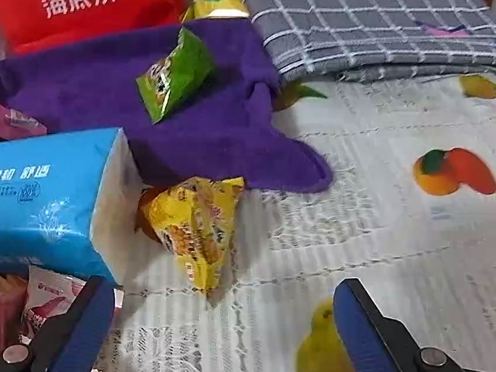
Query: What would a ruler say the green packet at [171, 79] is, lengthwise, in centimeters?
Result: Around 8.1 centimeters, longest side.
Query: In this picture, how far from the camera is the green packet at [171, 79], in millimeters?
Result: 307 millimeters.
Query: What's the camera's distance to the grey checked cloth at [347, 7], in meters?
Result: Roughly 0.366 meters.
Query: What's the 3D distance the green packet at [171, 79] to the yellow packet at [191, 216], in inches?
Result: It comes to 6.6 inches.
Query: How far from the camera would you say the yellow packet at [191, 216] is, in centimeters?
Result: 18.3 centimeters.
